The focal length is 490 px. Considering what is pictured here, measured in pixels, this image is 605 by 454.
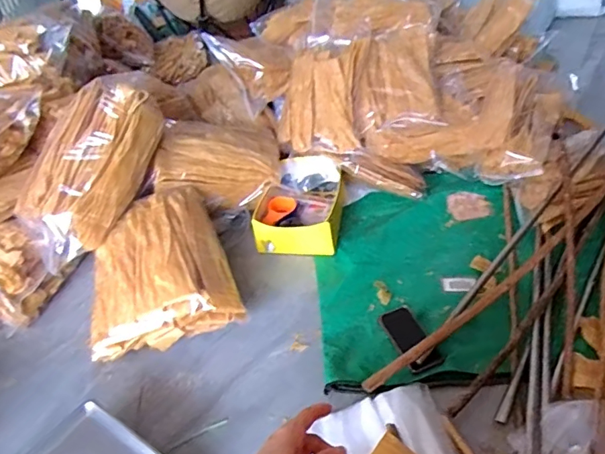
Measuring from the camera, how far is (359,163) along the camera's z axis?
140.6 cm

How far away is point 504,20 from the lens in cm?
167.9

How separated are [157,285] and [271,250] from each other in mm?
353

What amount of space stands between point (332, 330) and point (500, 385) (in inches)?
14.21

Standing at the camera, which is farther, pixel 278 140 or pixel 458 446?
pixel 278 140

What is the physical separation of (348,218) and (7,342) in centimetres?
92.0

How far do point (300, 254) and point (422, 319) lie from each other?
0.373 m

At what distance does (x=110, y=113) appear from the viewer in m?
1.137

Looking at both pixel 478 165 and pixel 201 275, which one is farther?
pixel 478 165

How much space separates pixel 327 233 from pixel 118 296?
53.3 centimetres

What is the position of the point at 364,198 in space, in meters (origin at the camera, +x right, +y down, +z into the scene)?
(0.187, -0.086, 1.466)

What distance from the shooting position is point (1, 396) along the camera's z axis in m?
1.096

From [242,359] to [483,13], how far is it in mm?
1465

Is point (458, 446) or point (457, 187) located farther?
point (457, 187)

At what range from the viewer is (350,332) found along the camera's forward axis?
1098 millimetres

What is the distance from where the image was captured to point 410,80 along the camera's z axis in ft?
4.816

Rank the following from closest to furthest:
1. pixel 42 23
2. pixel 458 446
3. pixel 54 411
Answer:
pixel 458 446
pixel 54 411
pixel 42 23

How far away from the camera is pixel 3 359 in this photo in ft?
3.753

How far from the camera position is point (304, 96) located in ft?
4.862

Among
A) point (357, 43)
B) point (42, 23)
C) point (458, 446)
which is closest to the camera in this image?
point (458, 446)

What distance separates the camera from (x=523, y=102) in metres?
1.378

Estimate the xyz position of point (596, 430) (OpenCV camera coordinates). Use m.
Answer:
(0.495, 0.341, 0.819)

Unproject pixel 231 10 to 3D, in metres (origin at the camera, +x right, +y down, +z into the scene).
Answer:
(-0.274, -0.830, 1.867)
